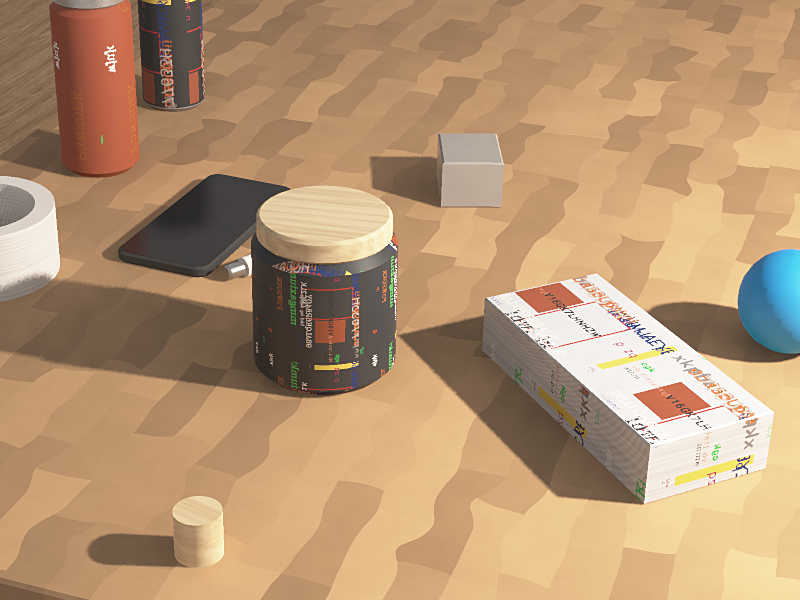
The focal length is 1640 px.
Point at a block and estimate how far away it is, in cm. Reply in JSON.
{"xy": [469, 170], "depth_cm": 122.8}
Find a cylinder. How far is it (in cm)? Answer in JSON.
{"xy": [198, 531], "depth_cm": 84.1}
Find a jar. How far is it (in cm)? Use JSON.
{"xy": [324, 289], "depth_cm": 96.2}
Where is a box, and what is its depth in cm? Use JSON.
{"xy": [626, 387], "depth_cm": 94.3}
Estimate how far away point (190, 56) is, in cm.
137.9
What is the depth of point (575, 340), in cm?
99.0
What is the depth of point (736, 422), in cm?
91.4
